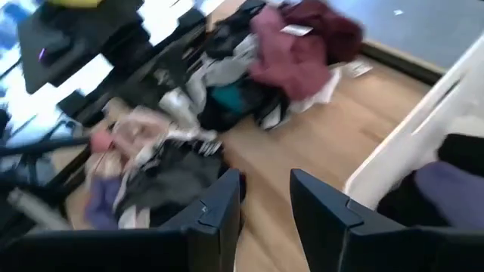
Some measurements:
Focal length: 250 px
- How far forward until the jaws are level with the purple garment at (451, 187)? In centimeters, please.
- 17.7 centimeters
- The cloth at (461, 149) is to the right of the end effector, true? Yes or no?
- Yes
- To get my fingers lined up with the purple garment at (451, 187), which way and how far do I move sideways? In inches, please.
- 10.1 inches to the right
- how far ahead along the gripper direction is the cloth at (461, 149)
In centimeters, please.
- 23.1 centimeters
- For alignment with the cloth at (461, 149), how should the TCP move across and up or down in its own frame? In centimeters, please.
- 30.5 centimeters to the right / 8.9 centimeters down
